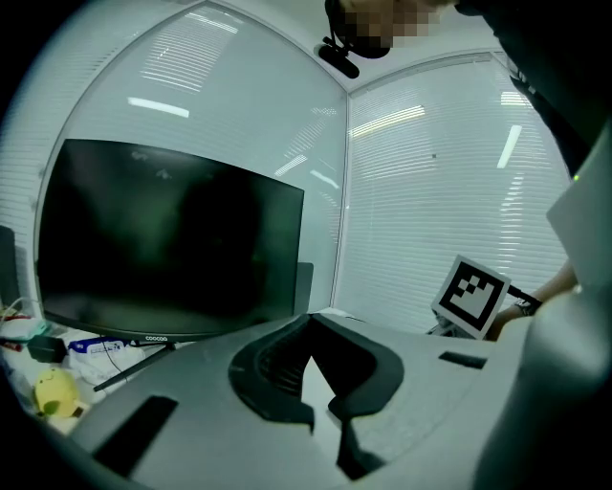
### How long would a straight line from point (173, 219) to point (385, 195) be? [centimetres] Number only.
79.9

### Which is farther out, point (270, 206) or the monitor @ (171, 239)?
point (270, 206)

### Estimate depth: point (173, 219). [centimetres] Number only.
20.0

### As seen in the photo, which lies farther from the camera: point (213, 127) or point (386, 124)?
point (386, 124)

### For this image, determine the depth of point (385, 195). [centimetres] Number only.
64.9

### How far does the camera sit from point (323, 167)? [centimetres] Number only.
70.5

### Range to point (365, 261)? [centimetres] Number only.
69.8

